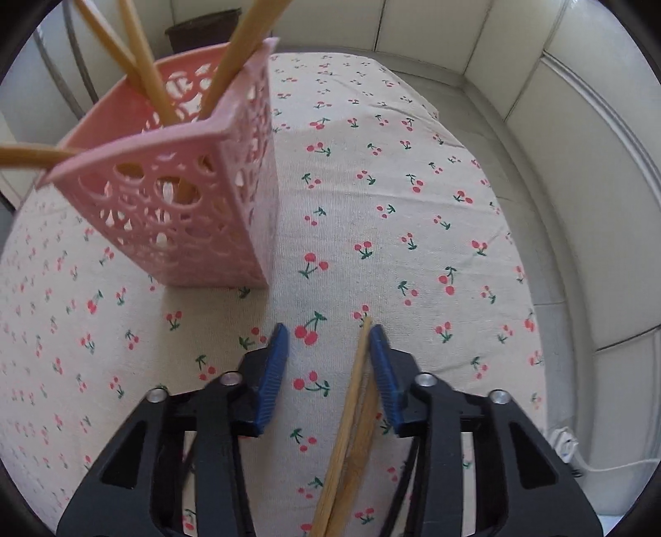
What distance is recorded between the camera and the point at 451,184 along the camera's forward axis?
180 mm

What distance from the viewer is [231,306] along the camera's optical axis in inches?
5.08

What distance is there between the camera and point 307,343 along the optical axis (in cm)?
12.5

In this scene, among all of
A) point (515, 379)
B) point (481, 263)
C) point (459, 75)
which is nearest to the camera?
point (515, 379)

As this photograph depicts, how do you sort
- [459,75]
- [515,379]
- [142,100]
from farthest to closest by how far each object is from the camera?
[459,75] > [515,379] > [142,100]

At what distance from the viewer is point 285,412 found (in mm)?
110

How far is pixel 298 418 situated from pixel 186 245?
0.307 feet

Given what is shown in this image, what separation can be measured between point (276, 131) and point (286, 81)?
10.5 cm

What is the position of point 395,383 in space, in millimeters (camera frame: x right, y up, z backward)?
(23, -40, -81)

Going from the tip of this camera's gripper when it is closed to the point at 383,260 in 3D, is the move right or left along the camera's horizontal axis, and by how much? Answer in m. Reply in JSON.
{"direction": "right", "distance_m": 0.032}

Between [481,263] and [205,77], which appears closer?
[205,77]

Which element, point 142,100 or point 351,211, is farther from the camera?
point 351,211

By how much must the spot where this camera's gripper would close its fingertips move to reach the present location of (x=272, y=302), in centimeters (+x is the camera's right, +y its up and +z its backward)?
(-3.0, 1.8, -0.1)

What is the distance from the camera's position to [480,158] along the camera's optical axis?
618 mm

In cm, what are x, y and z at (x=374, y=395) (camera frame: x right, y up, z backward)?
(2.2, -6.2, -11.4)

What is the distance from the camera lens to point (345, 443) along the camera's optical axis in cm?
10.3

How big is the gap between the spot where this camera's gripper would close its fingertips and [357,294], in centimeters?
2.7

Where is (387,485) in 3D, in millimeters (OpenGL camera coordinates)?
(30, -113, -95)

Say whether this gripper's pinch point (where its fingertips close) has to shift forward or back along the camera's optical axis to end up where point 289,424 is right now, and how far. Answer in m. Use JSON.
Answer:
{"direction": "back", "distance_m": 0.023}

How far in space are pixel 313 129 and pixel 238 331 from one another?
0.520 ft

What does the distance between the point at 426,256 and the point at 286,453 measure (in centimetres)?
13.7

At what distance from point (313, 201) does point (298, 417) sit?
4.96 inches

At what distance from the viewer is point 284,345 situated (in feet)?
0.376

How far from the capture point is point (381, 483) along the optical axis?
0.095m

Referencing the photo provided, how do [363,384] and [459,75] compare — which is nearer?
[363,384]

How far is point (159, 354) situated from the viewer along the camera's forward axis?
0.113 m

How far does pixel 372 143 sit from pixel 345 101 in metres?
0.063
